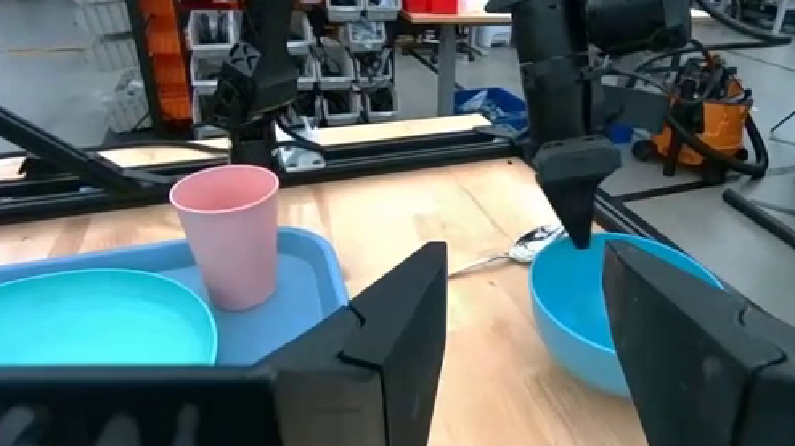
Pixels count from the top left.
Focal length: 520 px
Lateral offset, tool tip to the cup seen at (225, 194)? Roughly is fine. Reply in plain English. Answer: The lateral offset of the cup seen at (225, 194) from the gripper fingertips is 23 centimeters to the left.
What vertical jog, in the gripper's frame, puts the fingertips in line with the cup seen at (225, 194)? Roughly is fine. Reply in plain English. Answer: The up/down move of the end effector in its own frame that lines it up with the cup seen at (225, 194) is 12 centimeters down.
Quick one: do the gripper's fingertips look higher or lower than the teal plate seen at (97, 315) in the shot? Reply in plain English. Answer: The gripper's fingertips are higher in the shot.
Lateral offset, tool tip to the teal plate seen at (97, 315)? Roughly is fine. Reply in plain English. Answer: The lateral offset of the teal plate seen at (97, 315) from the gripper fingertips is 31 centimeters to the left.
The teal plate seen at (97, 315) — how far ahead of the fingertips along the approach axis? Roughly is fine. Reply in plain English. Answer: In the pointing direction, the distance still to close between the jaws and the teal plate seen at (97, 315) is 25 centimeters.
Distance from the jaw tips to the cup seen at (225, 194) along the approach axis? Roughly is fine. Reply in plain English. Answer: Moving straight along its axis, the tool tip reaches the level of the cup seen at (225, 194) after 32 centimeters.
